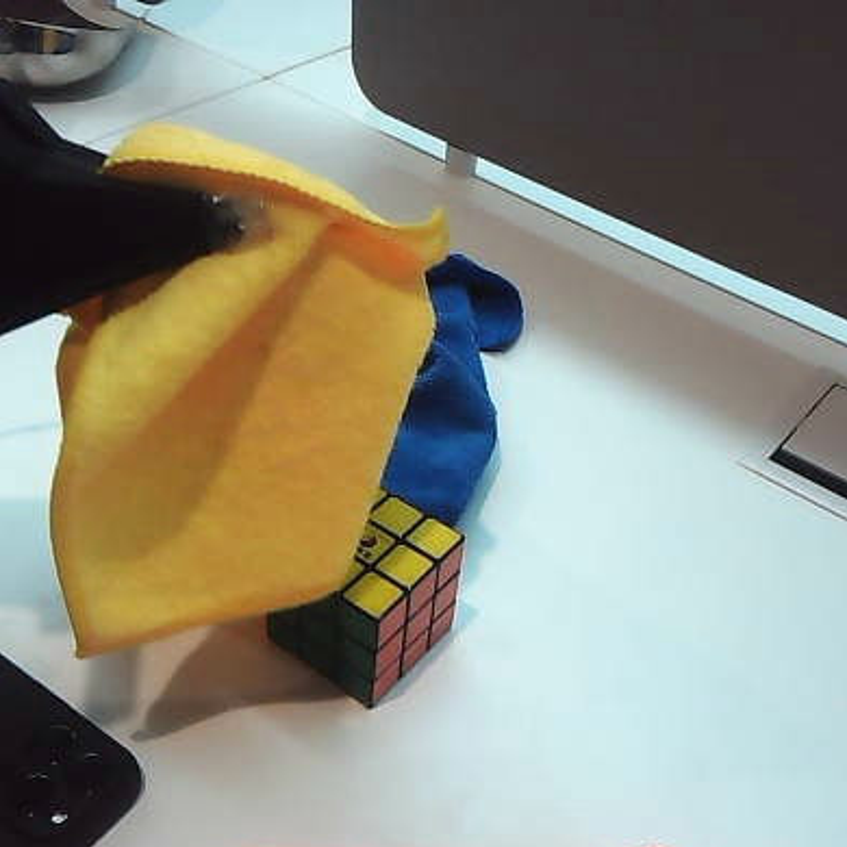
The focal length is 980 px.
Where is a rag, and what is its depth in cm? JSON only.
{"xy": [222, 448], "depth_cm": 32.0}
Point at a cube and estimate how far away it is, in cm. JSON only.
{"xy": [374, 598], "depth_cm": 36.6}
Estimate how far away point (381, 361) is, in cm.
32.6
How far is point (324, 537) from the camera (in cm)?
33.8
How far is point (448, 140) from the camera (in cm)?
71.1
